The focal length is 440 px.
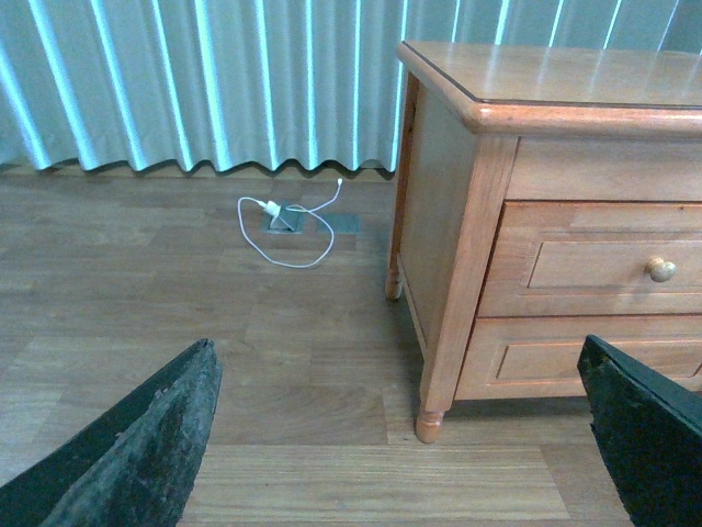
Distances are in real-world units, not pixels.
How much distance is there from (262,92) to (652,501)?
1428 mm

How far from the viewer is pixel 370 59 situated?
132.9 centimetres

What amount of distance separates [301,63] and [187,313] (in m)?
0.84

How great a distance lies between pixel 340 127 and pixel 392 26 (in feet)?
1.10

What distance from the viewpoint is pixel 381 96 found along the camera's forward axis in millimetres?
1394

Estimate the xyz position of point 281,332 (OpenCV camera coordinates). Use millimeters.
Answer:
(-138, 124, 873)

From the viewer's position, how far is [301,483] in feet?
2.00

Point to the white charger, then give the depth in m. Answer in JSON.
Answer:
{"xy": [271, 206], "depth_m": 1.235}

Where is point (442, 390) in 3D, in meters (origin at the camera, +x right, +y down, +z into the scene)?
(0.122, 0.159, 0.578)

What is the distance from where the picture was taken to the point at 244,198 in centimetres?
135.6

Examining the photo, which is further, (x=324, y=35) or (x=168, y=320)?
(x=324, y=35)

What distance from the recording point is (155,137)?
1.42 metres

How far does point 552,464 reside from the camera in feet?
2.10

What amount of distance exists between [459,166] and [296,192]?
3.372 feet

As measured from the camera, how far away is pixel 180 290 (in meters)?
0.97

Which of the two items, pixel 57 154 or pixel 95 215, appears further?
pixel 57 154

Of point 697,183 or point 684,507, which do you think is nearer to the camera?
point 684,507

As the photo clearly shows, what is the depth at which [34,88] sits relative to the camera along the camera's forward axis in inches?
51.43
